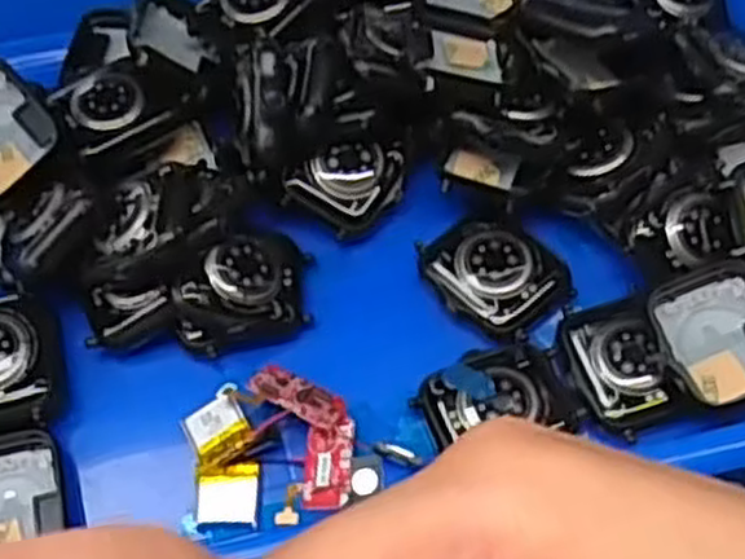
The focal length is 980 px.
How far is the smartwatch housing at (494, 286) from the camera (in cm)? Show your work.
Endpoints: (457, 224), (533, 325)
Physical size ≈ 4.0 cm
Apparent size = √((533 - 457)² + (325 - 224)²) = 126 px
Distance = focal length × physical size / apparent size = 980 × 4.0 / 126 = 31.1 cm
